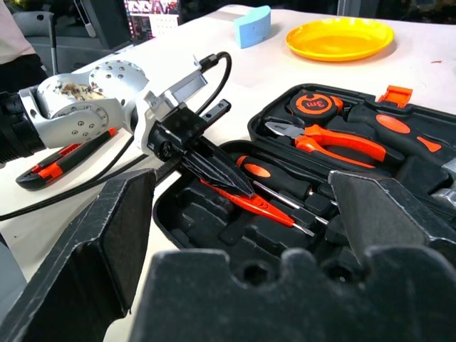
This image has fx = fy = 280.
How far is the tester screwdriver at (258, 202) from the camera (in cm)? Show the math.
True size ≈ 1.6 cm
Edge pixels: (254, 213), (261, 197)
Size in the image = √((261 - 254)² + (213 - 197)²) = 17 px
Distance from the camera = focal length × true size / size in the image = 280 × 1.6 / 17 = 26.4 cm
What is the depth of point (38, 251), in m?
0.29
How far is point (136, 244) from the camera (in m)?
0.08
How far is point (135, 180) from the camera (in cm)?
8.2
